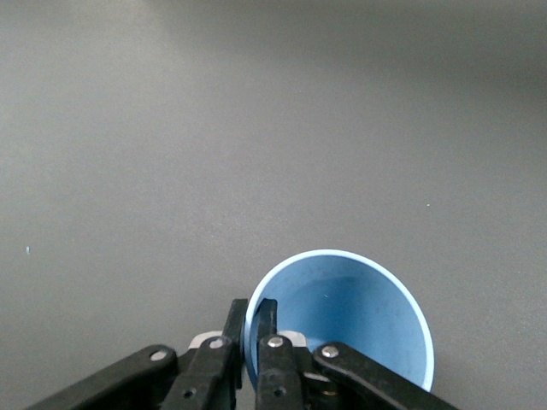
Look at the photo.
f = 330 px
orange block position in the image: Orange block not found.
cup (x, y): (350,321)
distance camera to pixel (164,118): 35 cm.
